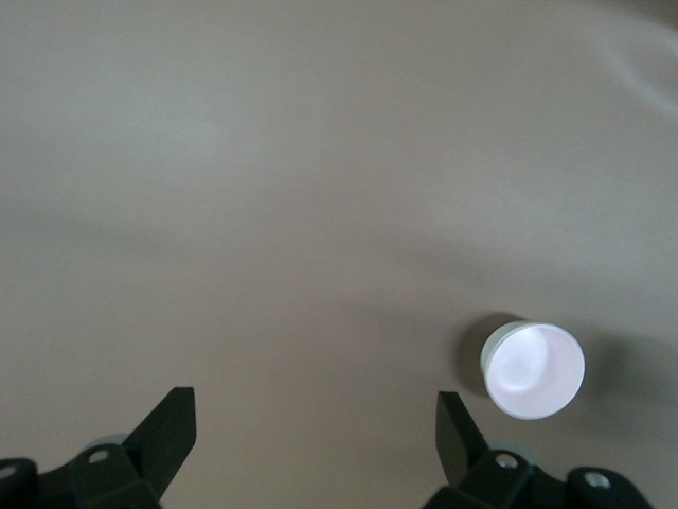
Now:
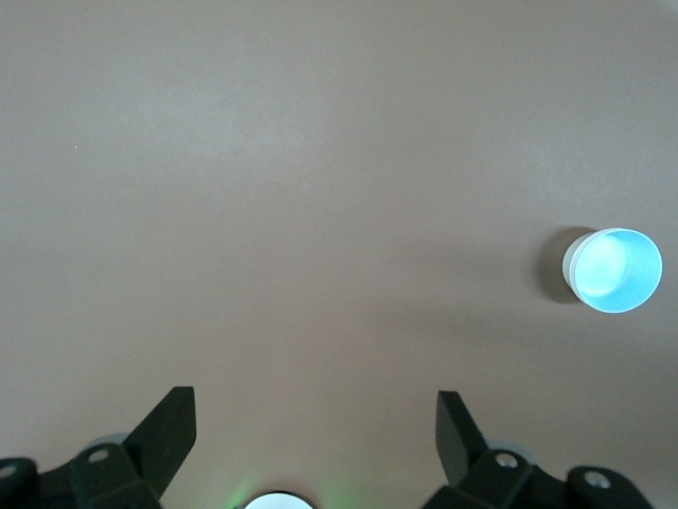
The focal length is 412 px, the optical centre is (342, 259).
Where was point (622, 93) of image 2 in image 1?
[566, 169]
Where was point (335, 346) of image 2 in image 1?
[204, 419]
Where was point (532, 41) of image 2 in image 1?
[473, 93]
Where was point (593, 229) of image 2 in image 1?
[521, 318]
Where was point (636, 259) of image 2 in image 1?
[557, 361]
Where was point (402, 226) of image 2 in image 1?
[298, 288]
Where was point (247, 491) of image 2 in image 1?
out of view
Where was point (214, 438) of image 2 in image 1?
out of view
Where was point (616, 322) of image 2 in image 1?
[531, 423]
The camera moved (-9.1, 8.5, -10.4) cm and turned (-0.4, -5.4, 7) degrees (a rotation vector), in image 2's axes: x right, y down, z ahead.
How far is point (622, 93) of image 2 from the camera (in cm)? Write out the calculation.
Match in image 1: (566, 169)
Lens distortion: small
With the camera's turn undone = (566, 169) rotated by (0.4, 5.4, -7) degrees = (606, 130)
Shift in y = 130 - 93 = 37 px
Pixels from centre = 130 - 259 = -129 px
Depth = (focal length * move down - pixels from centre * move ahead) / shift = (412 * 8.5 - (-129) * (-10.4)) / 37 = (3502 - 1341.6) / 37 = 2160.4 / 37 = 58.4 cm
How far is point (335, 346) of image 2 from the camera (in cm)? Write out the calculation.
Match in image 1: (204, 419)
Lens distortion: small
With the camera's turn undone = (204, 419) rotated by (0.4, 5.4, -7) degrees = (266, 425)
Shift in y = 425 - 346 = 79 px
Pixels from centre = 425 - 259 = 166 px
Depth = (focal length * move down - pixels from centre * move ahead) / shift = (412 * 8.5 - 166 * (-10.4)) / 79 = (3502 - (-1726.4)) / 79 = 5228.4 / 79 = 66.2 cm
